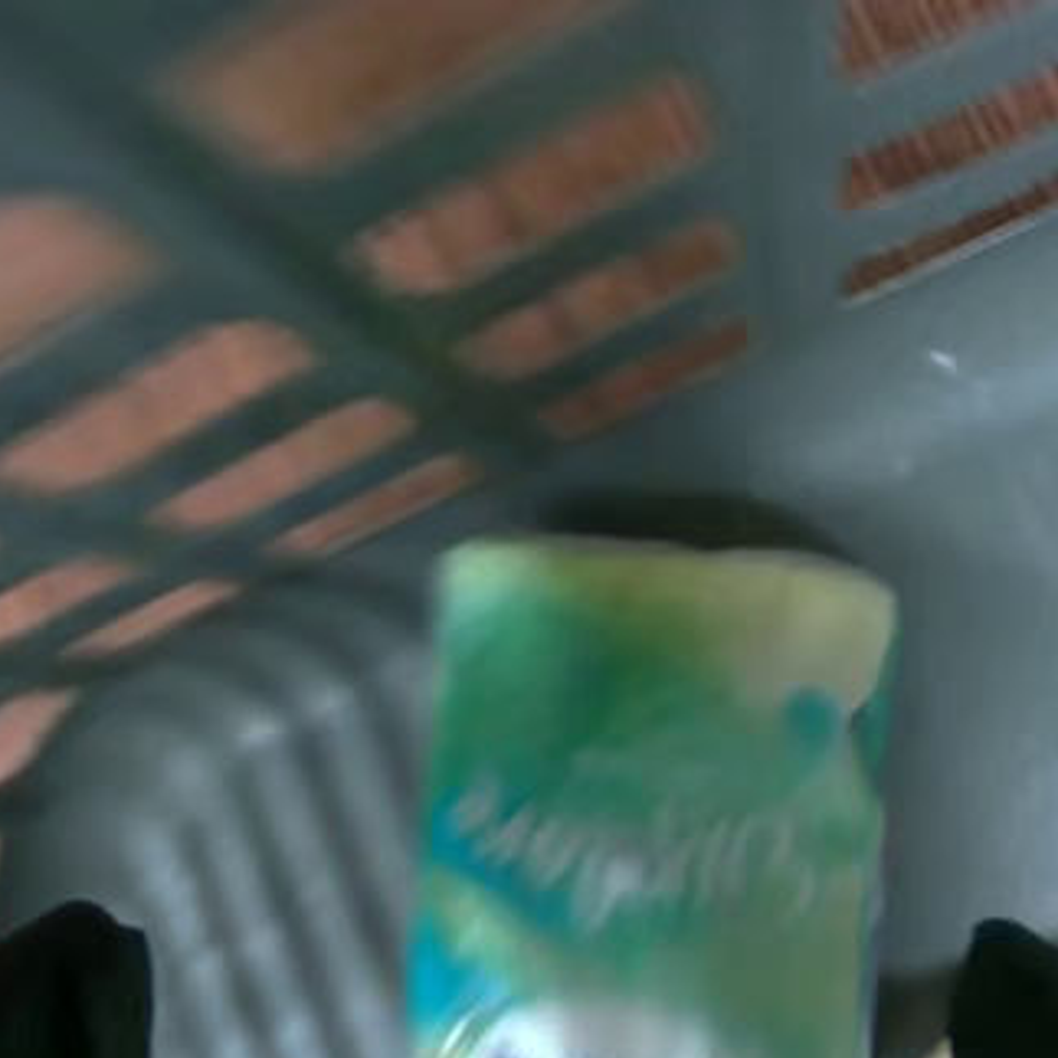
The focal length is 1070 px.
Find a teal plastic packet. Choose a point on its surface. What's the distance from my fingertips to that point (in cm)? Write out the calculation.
Where the fingertips would meet: pixel (531, 970), depth ≈ 9.5 cm
Teal plastic packet: pixel (656, 820), depth ≈ 11.9 cm
Forward = object depth - fingertip depth = 11.9 - 9.5 = 2.4 cm
Right of the fingertips ≈ 1.4 cm
Down from the fingertips ≈ -0.8 cm
Distance = sqrt(forward^2 + right^2 + down^2) = sqrt(2.4^2 + 1.4^2 + (-0.8)^2) = 2.9 cm
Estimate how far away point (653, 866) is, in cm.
11.9
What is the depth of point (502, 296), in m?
0.091
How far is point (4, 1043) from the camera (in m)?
0.076
